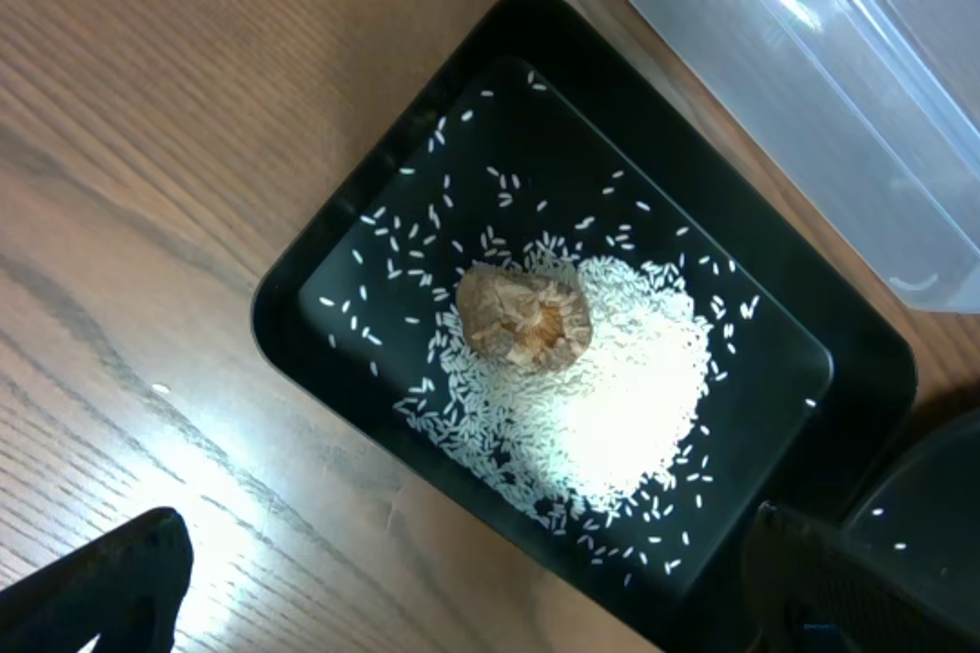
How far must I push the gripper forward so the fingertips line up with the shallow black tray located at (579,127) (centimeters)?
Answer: approximately 22.3 cm
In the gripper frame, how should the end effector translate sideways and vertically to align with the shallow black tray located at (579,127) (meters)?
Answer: 0.053 m right, then 0.034 m up
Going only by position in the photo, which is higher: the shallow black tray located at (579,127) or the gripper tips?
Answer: the shallow black tray located at (579,127)
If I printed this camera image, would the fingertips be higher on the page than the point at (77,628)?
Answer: yes
